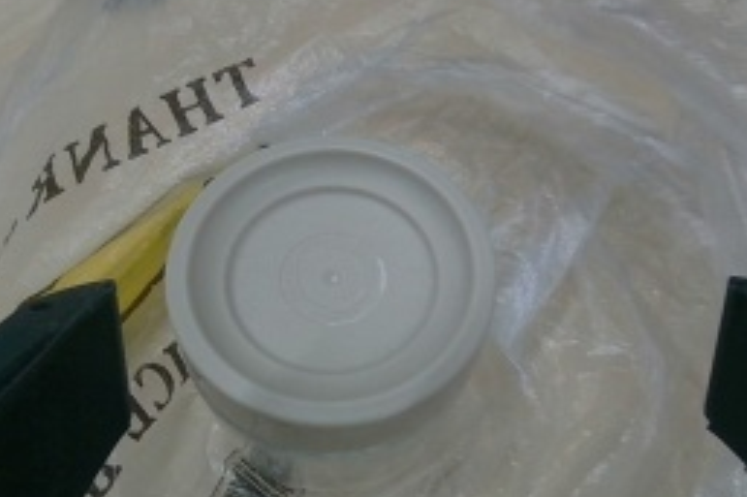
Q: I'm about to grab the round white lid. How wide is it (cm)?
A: 7.5 cm
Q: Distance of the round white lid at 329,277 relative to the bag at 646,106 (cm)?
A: 13.4 cm
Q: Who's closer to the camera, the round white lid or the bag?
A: the round white lid
